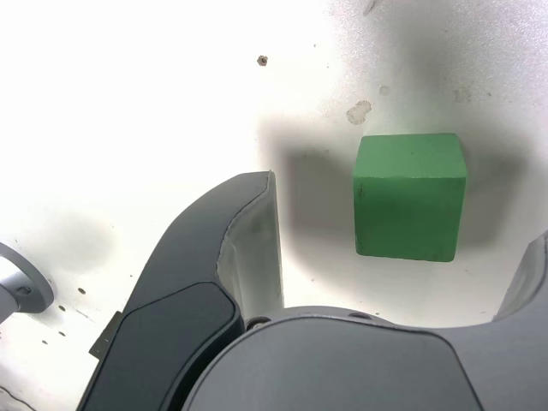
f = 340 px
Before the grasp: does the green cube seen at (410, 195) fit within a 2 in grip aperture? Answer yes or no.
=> Yes.
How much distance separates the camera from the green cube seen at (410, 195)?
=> Approx. 0.125 m.
